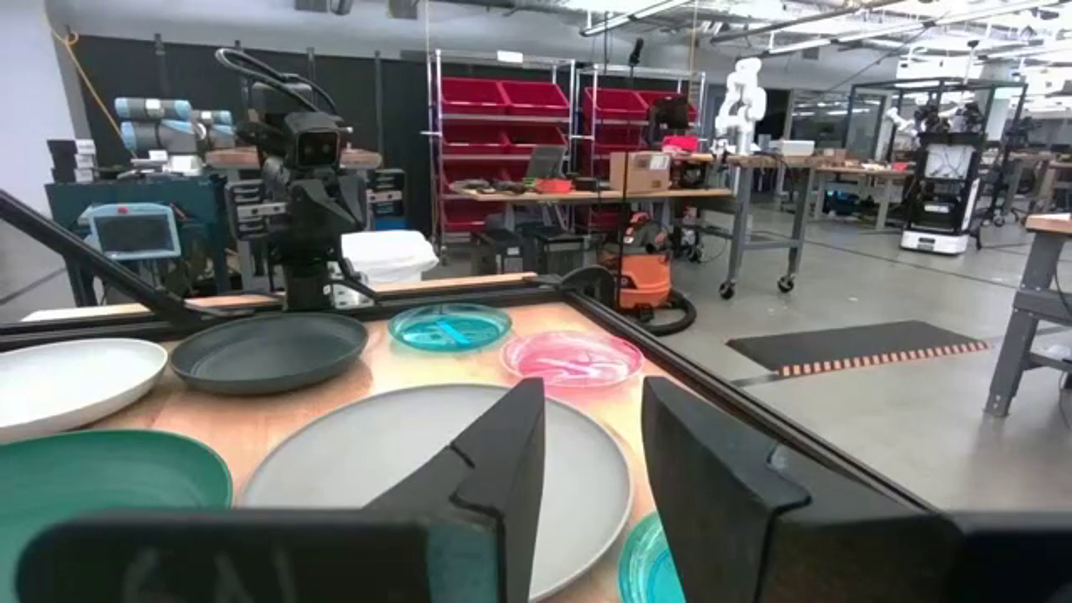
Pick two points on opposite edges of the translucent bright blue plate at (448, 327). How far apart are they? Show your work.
Physical size ≈ 15.1 cm
Edges: (389, 327), (510, 327)
Apparent size = 510 - 389 = 121 px
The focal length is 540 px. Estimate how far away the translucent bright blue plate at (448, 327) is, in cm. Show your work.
Distance from the camera = focal length × physical size / apparent size = 540 × 15.1 / 121 = 67.4 cm
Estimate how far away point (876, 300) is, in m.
3.94
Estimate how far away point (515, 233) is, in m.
3.41
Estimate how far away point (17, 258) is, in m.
3.42
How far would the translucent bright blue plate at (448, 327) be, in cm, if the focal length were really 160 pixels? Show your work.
Distance from the camera = focal length × physical size / apparent size = 160 × 15.1 / 121 = 20.0 cm
